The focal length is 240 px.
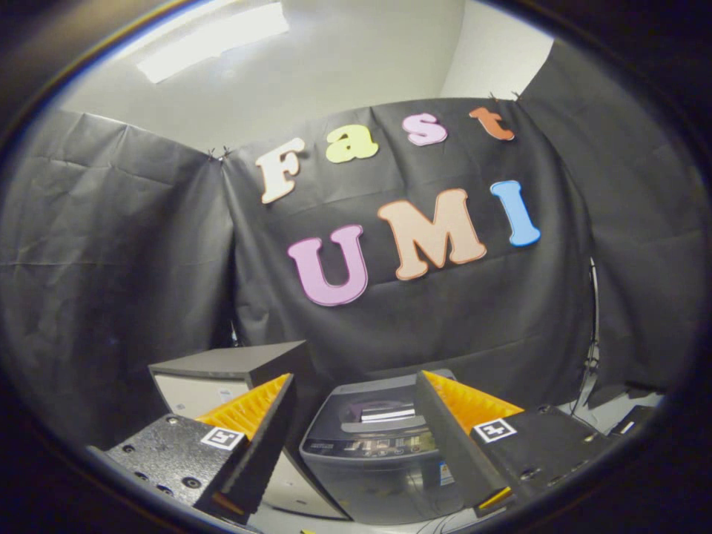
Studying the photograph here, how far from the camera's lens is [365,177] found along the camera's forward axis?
0.800 m

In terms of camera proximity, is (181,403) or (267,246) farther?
(267,246)

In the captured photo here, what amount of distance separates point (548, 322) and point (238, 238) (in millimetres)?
1170

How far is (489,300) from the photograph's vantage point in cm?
66.9

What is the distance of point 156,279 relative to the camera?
1.938ft

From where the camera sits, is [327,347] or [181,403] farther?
[327,347]

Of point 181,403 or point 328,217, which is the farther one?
point 328,217

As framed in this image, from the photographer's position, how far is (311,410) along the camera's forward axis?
46.1cm

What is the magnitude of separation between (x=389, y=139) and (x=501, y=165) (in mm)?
456

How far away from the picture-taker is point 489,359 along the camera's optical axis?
2.099 feet

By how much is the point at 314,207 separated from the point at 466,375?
81.6 centimetres

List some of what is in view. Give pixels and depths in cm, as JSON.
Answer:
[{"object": "washing machine", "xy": [371, 453], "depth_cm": 29.6}]

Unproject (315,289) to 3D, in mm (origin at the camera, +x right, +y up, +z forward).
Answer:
(-124, -79, 737)

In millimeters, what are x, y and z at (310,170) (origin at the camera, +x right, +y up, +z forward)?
(-172, 422, 845)

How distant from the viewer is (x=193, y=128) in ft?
3.276

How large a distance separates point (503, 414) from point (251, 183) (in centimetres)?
106.2

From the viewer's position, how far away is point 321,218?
79.2 cm

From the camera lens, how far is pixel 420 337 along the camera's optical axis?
0.674 meters
